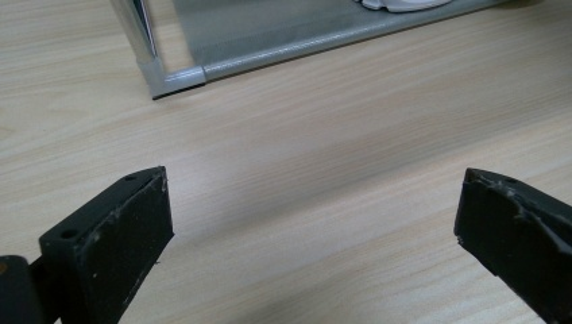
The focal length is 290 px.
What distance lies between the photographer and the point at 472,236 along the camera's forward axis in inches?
3.29

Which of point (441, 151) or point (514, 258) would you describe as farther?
point (441, 151)

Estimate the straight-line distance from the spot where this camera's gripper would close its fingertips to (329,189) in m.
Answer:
0.053

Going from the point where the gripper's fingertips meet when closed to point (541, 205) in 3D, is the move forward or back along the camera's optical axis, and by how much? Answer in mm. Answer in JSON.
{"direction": "back", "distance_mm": 48}

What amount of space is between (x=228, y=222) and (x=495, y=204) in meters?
0.117

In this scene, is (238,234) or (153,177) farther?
(238,234)

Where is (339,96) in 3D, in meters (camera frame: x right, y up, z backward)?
(0.035, 0.044, -0.196)

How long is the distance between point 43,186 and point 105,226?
0.137 m

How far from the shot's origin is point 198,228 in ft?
0.499

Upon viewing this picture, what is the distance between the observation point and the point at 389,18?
8.72 inches

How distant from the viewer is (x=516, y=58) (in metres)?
0.216

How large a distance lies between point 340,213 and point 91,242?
0.121m

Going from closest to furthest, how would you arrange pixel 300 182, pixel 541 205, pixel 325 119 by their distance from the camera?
1. pixel 541 205
2. pixel 300 182
3. pixel 325 119

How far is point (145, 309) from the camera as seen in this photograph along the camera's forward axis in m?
0.134

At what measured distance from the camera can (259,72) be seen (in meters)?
0.204

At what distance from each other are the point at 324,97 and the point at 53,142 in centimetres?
16.9

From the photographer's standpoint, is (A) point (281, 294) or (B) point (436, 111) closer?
(A) point (281, 294)

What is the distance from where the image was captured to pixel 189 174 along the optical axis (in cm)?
16.6

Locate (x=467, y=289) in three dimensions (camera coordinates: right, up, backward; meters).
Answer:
(0.088, -0.062, -0.141)

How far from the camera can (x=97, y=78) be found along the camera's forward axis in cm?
19.9

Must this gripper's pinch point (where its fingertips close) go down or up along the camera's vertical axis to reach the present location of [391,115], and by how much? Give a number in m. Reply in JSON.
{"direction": "up", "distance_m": 0.038}

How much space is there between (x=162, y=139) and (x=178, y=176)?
0.092 ft

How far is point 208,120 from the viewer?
0.604ft

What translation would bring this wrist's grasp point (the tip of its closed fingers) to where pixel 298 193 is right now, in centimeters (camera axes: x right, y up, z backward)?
(-0.3, -1.0, -4.9)

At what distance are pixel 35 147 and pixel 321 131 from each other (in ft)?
0.562

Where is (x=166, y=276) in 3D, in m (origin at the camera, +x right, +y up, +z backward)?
(-0.058, -0.055, -0.141)

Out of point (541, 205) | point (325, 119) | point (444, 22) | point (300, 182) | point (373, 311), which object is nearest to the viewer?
point (541, 205)
